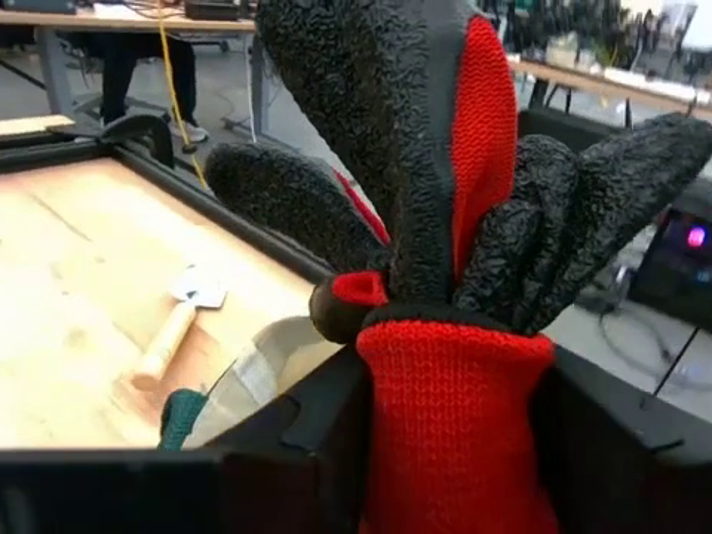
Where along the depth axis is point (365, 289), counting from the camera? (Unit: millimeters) 102
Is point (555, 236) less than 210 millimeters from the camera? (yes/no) yes
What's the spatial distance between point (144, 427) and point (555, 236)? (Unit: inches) 12.2
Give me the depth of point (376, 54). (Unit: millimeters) 90
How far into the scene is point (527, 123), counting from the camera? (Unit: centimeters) 210.1
